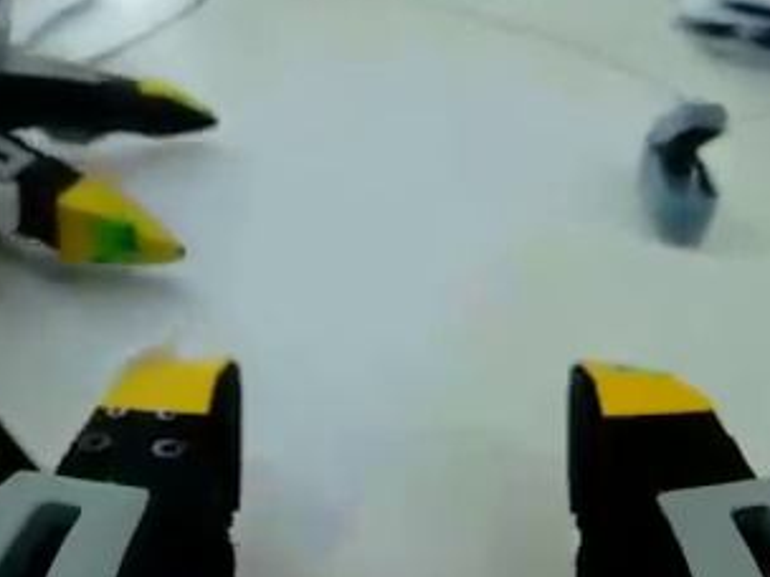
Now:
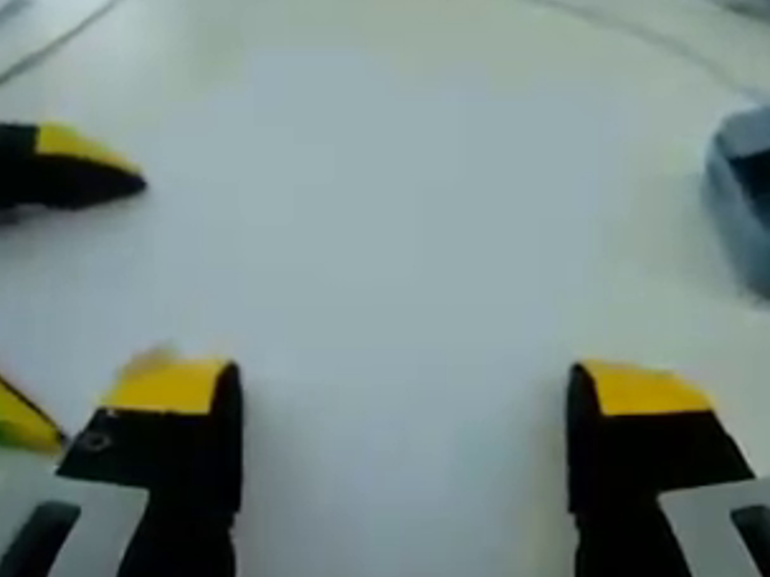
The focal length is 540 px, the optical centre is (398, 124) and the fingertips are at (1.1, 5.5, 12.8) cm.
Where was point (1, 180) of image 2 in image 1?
[106, 116]
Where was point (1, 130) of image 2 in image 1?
[108, 79]
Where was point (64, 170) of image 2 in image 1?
[161, 111]
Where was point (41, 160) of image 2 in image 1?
[145, 100]
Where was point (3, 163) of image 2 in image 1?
[110, 102]
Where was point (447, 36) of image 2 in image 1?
[465, 60]
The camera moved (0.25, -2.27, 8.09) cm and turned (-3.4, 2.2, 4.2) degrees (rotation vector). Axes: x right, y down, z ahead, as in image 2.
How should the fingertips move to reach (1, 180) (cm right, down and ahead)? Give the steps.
Match in image 1: (106, 116)
Lens distortion: too large to triangulate
Depth ≈ 17.1 cm
Right of the camera ≈ -15.8 cm
Down from the camera ≈ 2.3 cm
Offset = (right, down, depth) - fingertips = (-15.8, 2.3, 17.1) - (1.1, 5.5, 12.8) = (-16.9, -3.2, 4.3) cm
Between the fingers? no
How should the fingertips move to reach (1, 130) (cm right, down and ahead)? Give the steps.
Match in image 1: (108, 79)
Lens distortion: too large to triangulate
Depth ≈ 17.2 cm
Right of the camera ≈ -15.8 cm
Down from the camera ≈ 0.3 cm
Offset = (right, down, depth) - fingertips = (-15.8, 0.3, 17.2) - (1.1, 5.5, 12.8) = (-16.9, -5.2, 4.4) cm
Between the fingers? no
